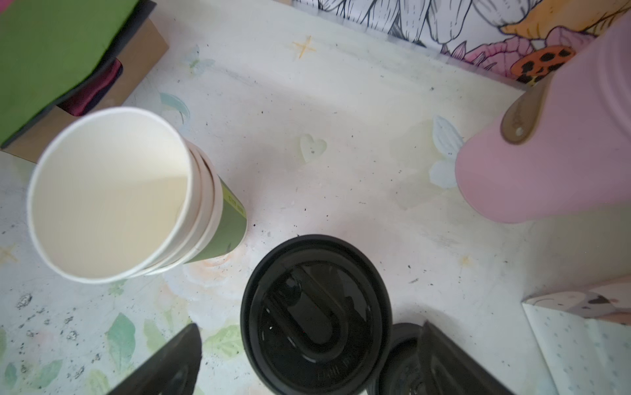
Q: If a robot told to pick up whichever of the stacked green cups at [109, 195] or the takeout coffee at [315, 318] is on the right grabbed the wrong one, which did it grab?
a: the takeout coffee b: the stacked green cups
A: b
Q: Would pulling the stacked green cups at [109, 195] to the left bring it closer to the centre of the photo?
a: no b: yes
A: a
